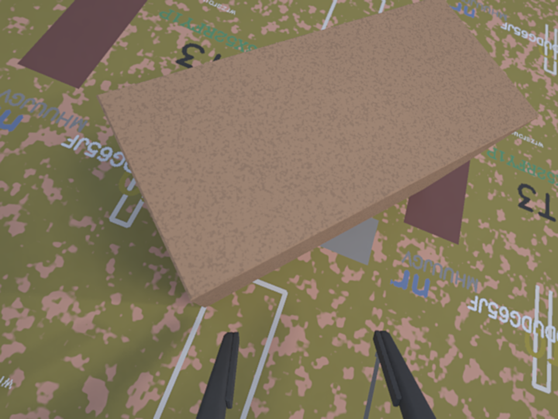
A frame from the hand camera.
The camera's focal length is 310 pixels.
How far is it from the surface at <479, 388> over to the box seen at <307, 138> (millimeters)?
199 millimeters
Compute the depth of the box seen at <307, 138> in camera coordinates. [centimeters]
12.4 centimeters
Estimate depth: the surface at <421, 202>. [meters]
0.235 meters
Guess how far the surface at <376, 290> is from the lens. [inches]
8.2 inches
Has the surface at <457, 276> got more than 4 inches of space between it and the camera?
Yes
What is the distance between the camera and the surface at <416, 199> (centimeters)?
23.6 centimeters
